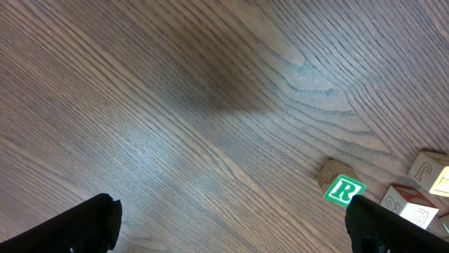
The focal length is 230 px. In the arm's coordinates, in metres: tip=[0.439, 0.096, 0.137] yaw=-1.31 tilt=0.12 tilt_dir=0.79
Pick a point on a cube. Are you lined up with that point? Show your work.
Cube: at (404, 200)
Spot straight below the gripper: (233, 111)
Offset right in the image ≈ 0.171 m
Offset up in the image ≈ -0.078 m
Image right, in the arm's axes = (cos(yaw), sin(yaw)) = (cos(-1.31), sin(-1.31)) = (0.258, -0.966)
Image up, in the arm's axes = (-sin(yaw), cos(yaw)) = (0.966, 0.258)
Move = offset right × image right + offset up × image up = 0.171 × (0.258, -0.966) + (-0.078) × (0.966, 0.258) = (-0.031, -0.185) m
New position = tip + move = (0.439, 0.096) + (-0.031, -0.185) = (0.408, -0.089) m
Length of the move = √((-0.031)² + (-0.185)²) = 0.188 m
Lined up (within 0.02 m)? 0.188 ≥ 0.02, so no
